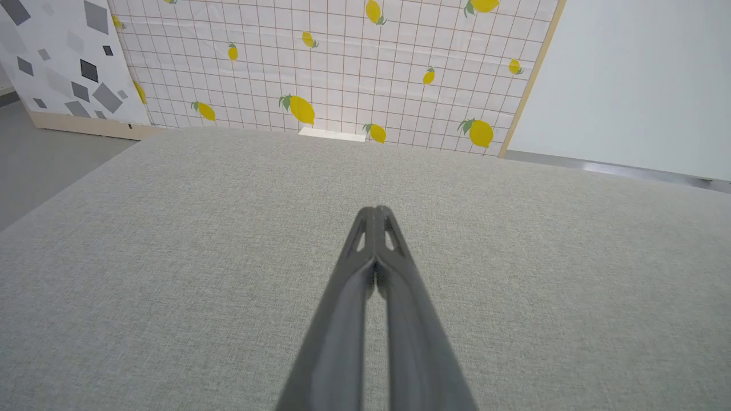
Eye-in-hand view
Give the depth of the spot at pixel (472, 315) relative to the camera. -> Close to 19.9cm.
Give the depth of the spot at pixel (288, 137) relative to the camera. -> Close to 43.2cm.
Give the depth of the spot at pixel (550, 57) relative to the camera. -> Close to 91.4cm.
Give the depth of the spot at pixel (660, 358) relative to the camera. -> Close to 18.2cm.
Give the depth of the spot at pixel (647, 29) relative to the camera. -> Close to 83.2cm.
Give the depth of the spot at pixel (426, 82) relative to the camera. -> Close to 83.4cm.
